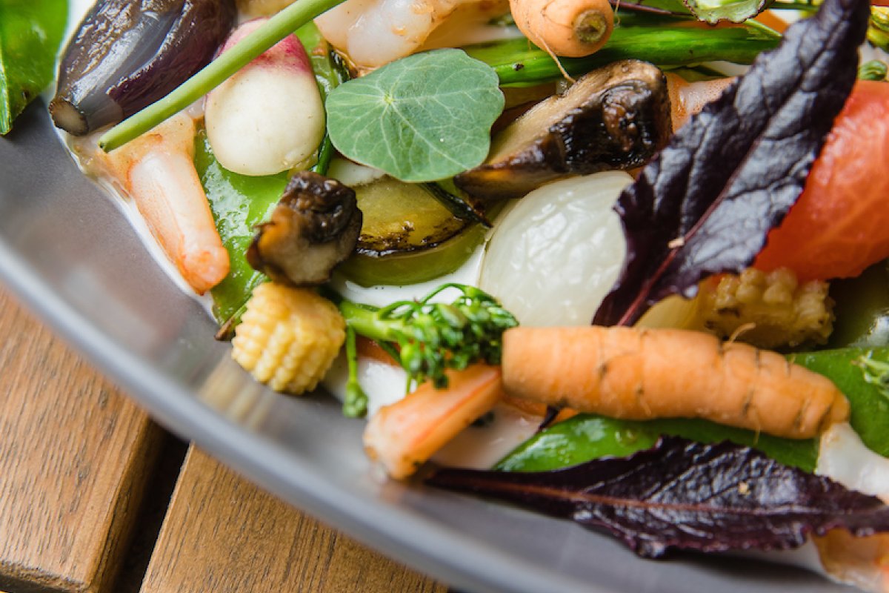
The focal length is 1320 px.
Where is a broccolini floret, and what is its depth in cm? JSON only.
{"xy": [434, 330], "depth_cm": 21.3}
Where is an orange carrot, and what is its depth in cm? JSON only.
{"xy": [668, 379], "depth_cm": 21.5}
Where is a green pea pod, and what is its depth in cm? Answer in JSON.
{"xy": [641, 438], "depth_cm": 22.0}
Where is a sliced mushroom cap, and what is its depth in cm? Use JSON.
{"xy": [578, 133], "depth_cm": 23.4}
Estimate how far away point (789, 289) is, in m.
0.228
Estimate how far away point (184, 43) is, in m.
0.248
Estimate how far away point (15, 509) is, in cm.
24.9
